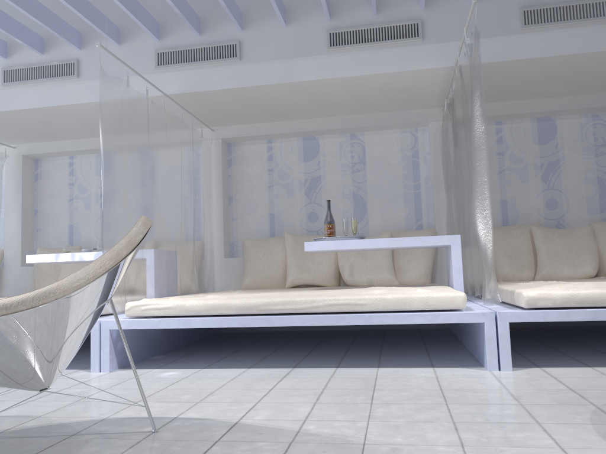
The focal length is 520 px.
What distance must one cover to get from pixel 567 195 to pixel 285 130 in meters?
2.66

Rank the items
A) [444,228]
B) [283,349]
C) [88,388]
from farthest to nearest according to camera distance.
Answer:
1. [444,228]
2. [283,349]
3. [88,388]

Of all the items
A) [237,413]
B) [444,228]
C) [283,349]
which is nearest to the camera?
[237,413]

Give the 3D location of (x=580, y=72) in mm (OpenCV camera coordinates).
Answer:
(2143, -1196, 4057)

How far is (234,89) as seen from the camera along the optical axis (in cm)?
416

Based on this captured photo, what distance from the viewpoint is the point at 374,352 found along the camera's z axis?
11.3 feet

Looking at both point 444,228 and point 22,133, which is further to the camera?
point 22,133

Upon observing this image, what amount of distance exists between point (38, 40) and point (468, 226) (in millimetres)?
3776

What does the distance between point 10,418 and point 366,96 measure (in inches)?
136

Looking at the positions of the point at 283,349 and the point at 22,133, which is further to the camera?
the point at 22,133

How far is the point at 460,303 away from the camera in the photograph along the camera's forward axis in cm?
275

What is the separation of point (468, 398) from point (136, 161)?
2.63 meters

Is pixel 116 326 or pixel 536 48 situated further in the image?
pixel 536 48

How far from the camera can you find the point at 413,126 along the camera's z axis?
16.4 ft

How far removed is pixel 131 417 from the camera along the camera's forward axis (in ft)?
6.64

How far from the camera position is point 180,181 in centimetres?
431

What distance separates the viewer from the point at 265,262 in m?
4.83

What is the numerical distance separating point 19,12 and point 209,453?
4438 millimetres

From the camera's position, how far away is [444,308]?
109 inches

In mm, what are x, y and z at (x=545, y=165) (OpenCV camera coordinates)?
(2224, -561, 4805)

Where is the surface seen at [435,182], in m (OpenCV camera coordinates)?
(1.20, -0.41, 4.77)

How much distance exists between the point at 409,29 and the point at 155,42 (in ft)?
6.66

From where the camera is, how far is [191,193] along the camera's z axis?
15.0 ft
